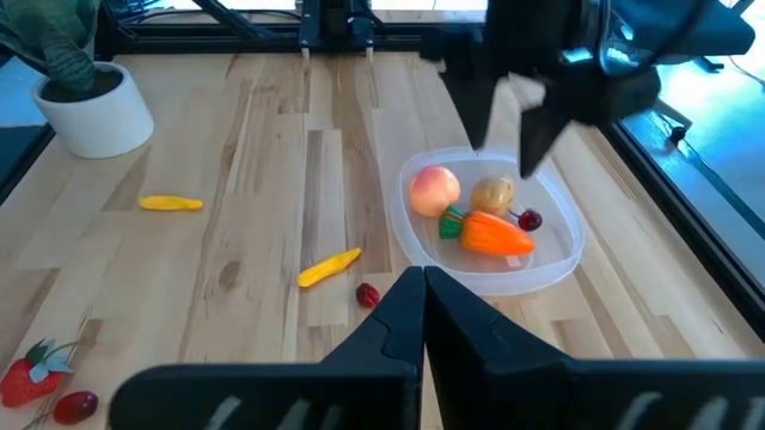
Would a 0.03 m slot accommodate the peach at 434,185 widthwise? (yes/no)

no

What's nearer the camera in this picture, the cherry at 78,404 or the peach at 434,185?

the cherry

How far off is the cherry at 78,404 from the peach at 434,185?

33.7 cm

